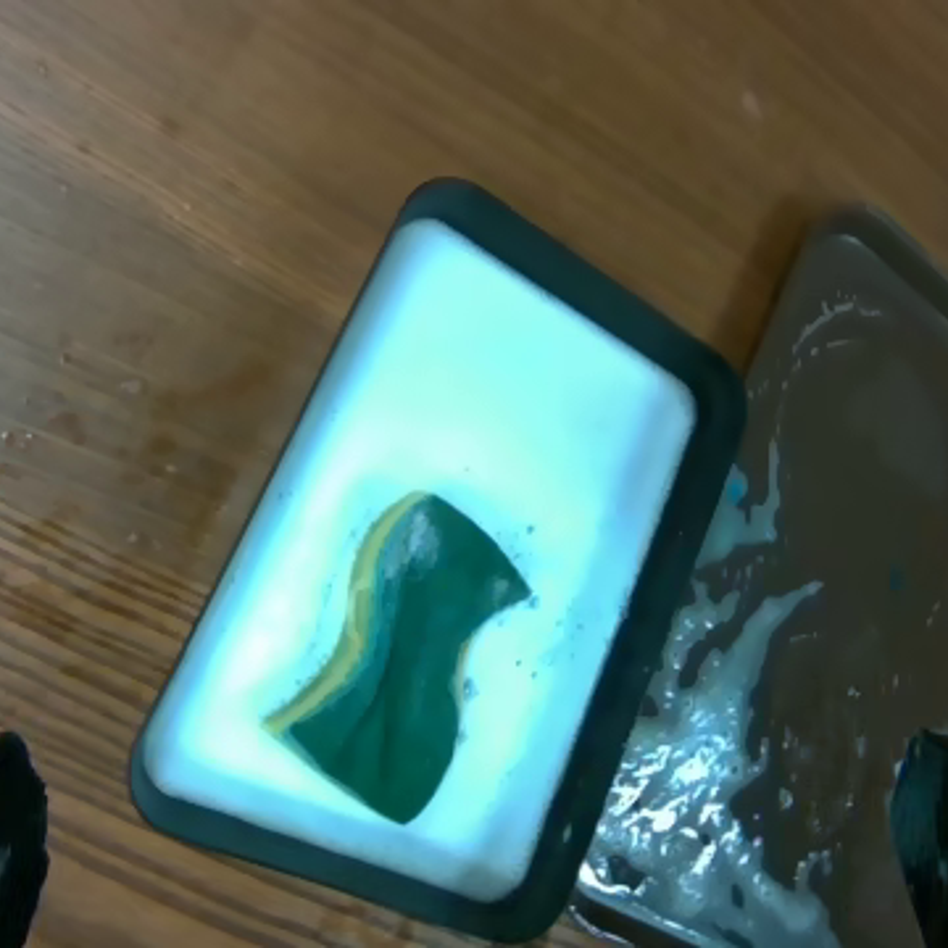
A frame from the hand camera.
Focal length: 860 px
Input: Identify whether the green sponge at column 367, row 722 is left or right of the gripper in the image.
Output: left
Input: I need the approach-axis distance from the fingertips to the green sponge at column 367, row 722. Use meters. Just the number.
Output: 0.192
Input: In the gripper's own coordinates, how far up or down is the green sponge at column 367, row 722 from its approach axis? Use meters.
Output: down 0.167
